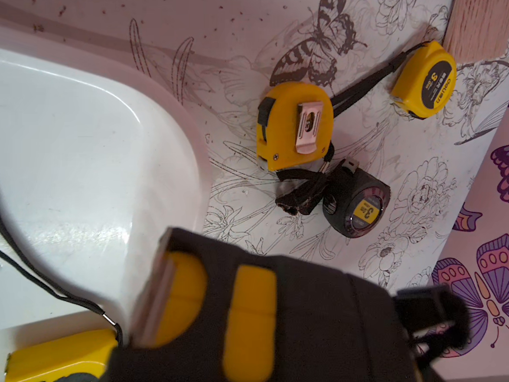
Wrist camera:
[INFO] the round black tape measure @ (357,195) approach depth from the jaw tips (cm): 14.5
[INFO] forward gap from the jaw tips along the gripper's axis to the black strap @ (40,279) (cm): 6.5
[INFO] the round black tape measure @ (357,195) lateral offset relative to the gripper (cm): 6.9 to the right
[INFO] the black strap @ (40,279) left-right relation to gripper: left
